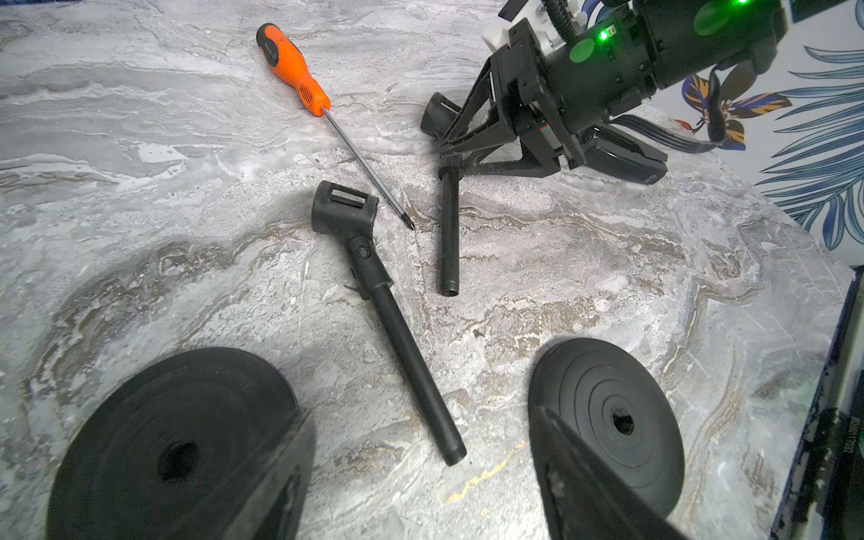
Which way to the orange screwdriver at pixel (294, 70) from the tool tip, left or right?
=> left
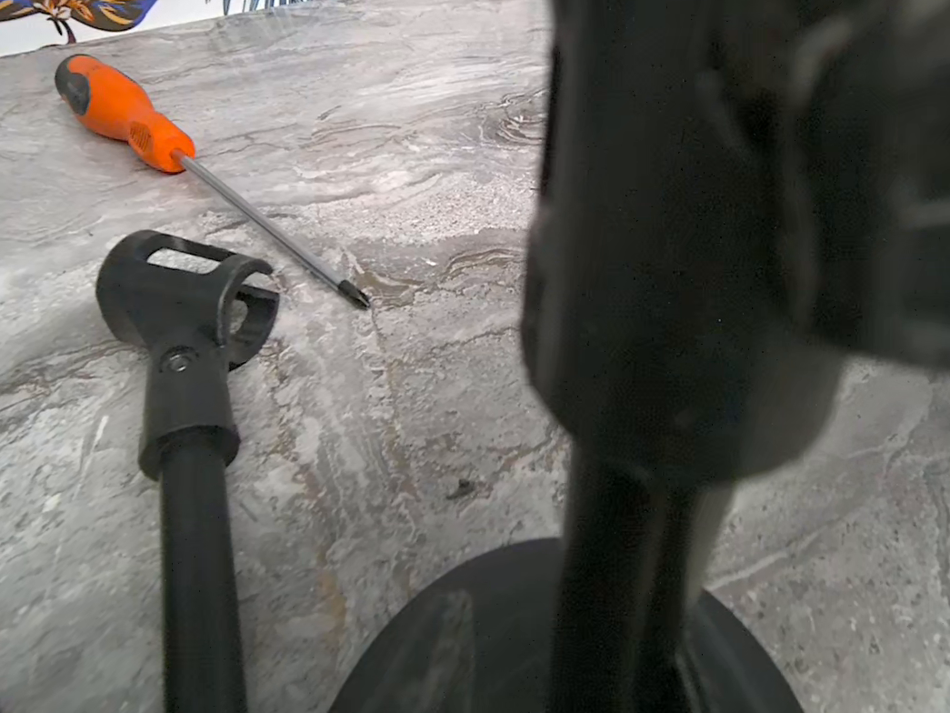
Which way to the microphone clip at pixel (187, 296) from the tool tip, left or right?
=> left
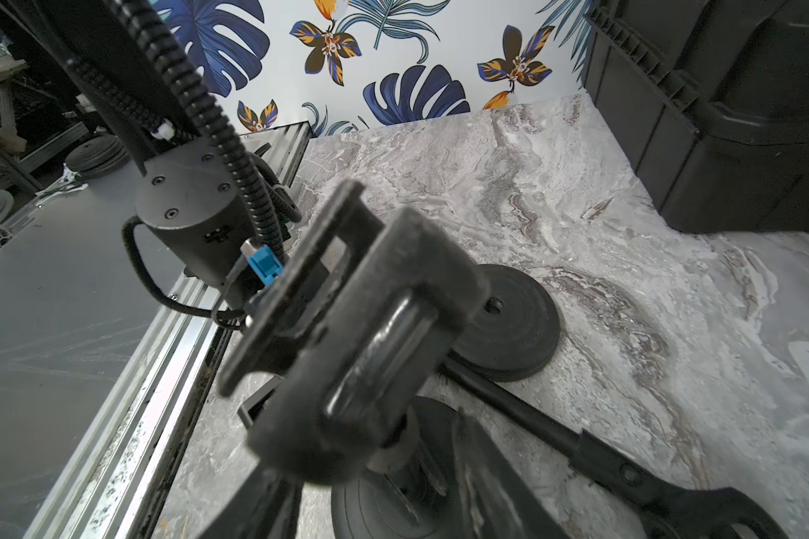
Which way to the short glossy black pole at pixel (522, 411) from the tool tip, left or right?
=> right
